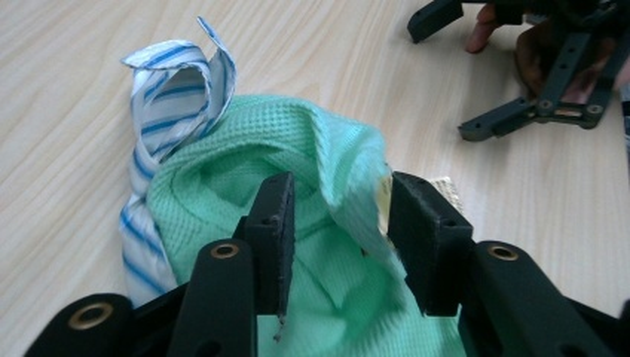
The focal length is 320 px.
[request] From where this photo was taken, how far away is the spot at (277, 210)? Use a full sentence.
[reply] The camera sees the spot at (277, 210) at a depth of 8.1 cm.
